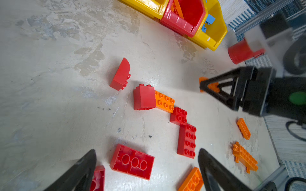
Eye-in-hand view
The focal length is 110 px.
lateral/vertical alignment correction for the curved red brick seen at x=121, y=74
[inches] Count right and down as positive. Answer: [-1.7, -1.2]
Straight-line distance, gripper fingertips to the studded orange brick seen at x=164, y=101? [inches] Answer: 6.1
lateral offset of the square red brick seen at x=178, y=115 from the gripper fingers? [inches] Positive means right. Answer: +2.8
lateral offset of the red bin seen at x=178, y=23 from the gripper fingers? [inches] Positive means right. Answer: +3.8
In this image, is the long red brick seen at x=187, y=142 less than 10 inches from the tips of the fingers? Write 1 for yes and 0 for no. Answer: 1
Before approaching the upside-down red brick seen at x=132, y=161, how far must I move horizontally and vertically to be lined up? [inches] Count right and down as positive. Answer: [-0.8, +3.1]
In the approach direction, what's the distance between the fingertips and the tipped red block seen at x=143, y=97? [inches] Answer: 4.2
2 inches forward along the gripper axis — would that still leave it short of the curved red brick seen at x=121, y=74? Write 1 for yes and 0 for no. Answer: 1
